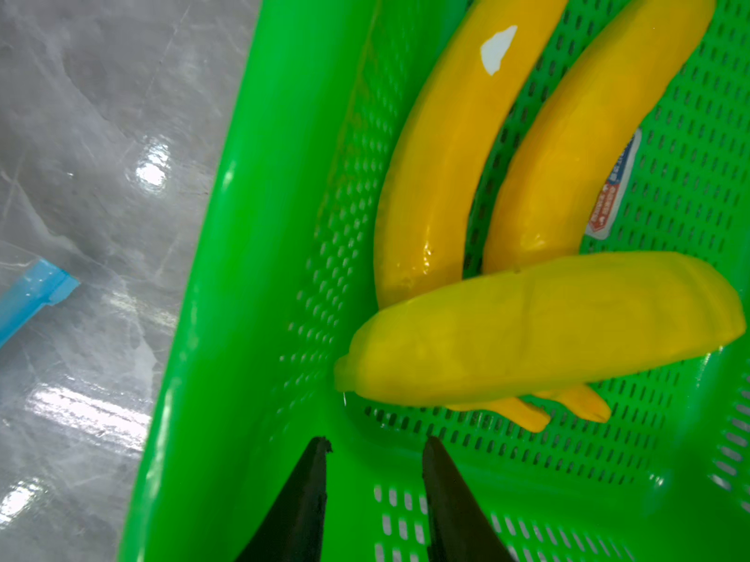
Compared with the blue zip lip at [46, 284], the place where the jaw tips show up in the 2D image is lower.
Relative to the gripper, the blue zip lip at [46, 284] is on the left.
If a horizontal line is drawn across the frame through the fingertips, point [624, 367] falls above it.
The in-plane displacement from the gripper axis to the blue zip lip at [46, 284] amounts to 0.15 metres to the left and 0.02 metres up.
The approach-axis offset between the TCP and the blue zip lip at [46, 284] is 0.06 metres.
